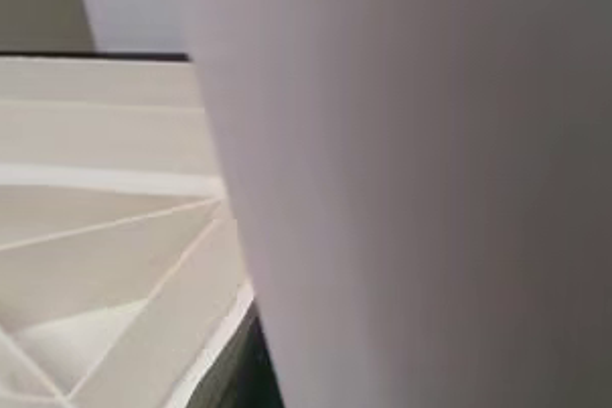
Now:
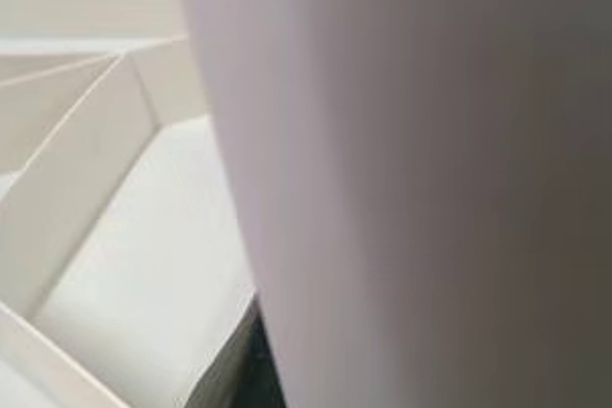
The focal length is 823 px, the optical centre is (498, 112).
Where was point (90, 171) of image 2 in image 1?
[195, 307]
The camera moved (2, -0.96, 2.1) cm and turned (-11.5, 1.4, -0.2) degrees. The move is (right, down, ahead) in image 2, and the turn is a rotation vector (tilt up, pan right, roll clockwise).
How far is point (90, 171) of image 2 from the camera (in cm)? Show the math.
Match in image 1: (195, 307)
Lens distortion: small
Corrected for the turn = (195, 307) rotated by (11.5, -1.4, 0.2) degrees = (180, 138)
Shift in x = 180 - 90 = 90 px
Pixels from centre = 180 - 498 = -318 px
Depth = (focal length * move right - pixels from centre * move ahead) / shift = (823 * 2 - (-318) * 2.1) / 90 = (1646 - (-667.8)) / 90 = 2313.8 / 90 = 25.7 cm
